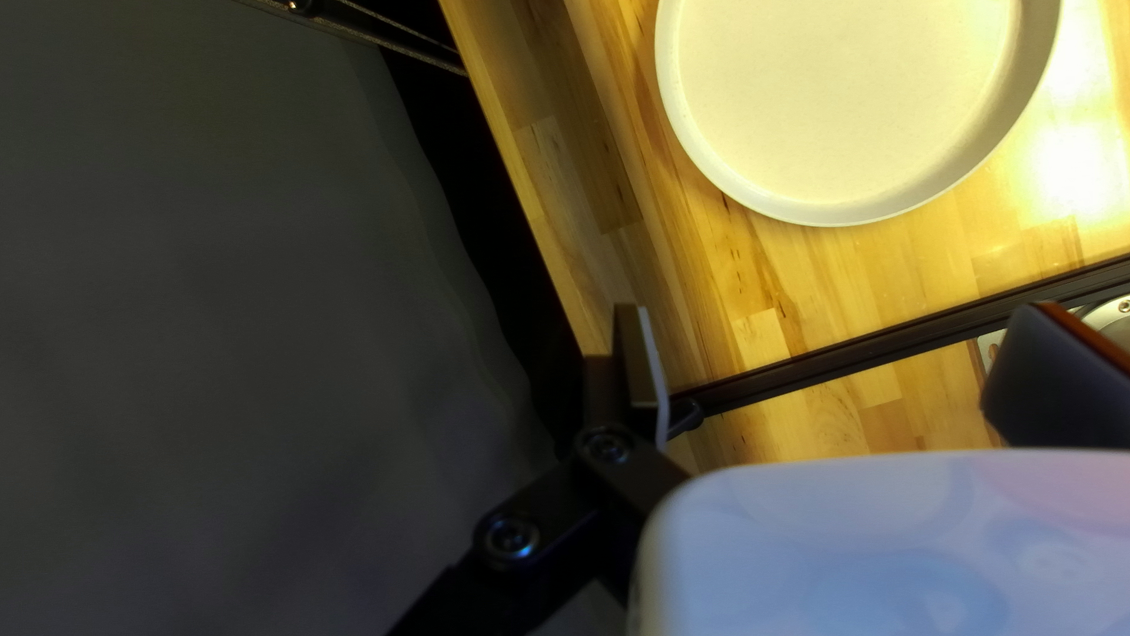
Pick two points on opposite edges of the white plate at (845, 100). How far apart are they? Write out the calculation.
Physical span: about 22.5 cm
Edges: (667, 113), (1020, 113)
Span in the image = 1020 - 667 = 353 px
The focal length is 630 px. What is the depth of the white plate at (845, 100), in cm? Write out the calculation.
Distance from the camera = focal length * physical span / span in the image = 630 * 22.5 / 353 = 40.2 cm
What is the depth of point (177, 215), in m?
0.37
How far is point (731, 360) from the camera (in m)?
0.50
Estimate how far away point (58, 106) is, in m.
0.33
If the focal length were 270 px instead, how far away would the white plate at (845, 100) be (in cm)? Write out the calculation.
Distance from the camera = focal length * physical span / span in the image = 270 * 22.5 / 353 = 17.2 cm
